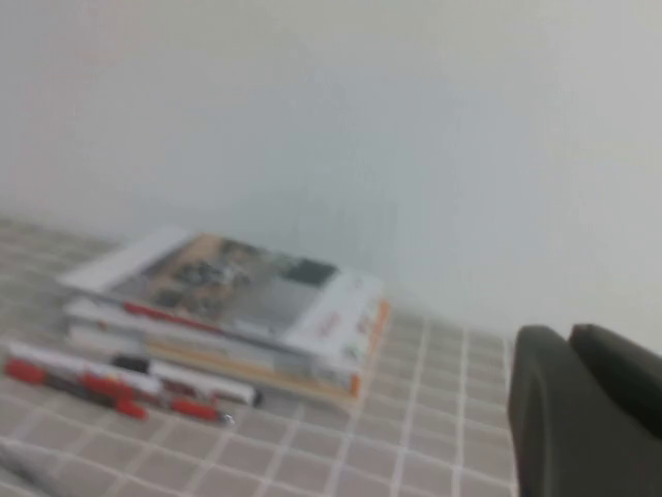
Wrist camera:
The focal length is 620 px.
How far away does the spot at <403, 141> sit from the point where this was shot? Report lengths in millimeters. Tell me briefly.
686 mm from the camera.
the camera and the spot at <653, 240> less than 280 mm apart?
No
Of the spot at <650, 45> and the spot at <335, 145>, which one is farther from the camera? Tell me briefly.
The spot at <335, 145> lies farther out.
What's the distance from my viewpoint to the spot at <493, 140>? Report lengths in millimeters. Tell me briefly.
The camera is 662 mm from the spot at <493, 140>.
Where along the depth axis is the spot at <467, 382>, counting from the camera? Report lengths in millimeters. Tell me briefly.
Depth: 597 mm.
Determine the distance from the spot at <493, 140> to the spot at <335, 145>. Report lengths in millimeters. Tell me briefly.
172 mm
